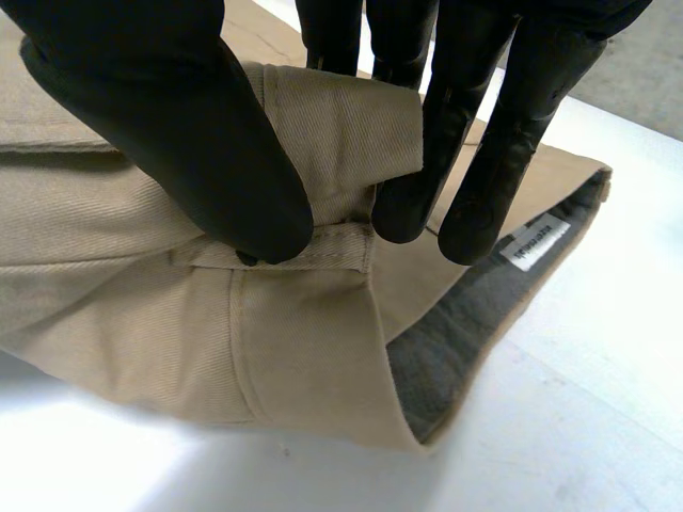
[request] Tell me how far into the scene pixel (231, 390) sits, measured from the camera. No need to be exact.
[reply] That's 12cm.
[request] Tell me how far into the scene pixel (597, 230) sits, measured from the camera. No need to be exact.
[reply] That's 28cm.
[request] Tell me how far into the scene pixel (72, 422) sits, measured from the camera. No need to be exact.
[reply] That's 12cm.
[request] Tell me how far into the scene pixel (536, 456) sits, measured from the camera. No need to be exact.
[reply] That's 14cm.
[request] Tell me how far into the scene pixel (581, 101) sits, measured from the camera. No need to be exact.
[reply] That's 59cm.
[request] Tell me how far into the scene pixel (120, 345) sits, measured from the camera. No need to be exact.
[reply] That's 12cm.
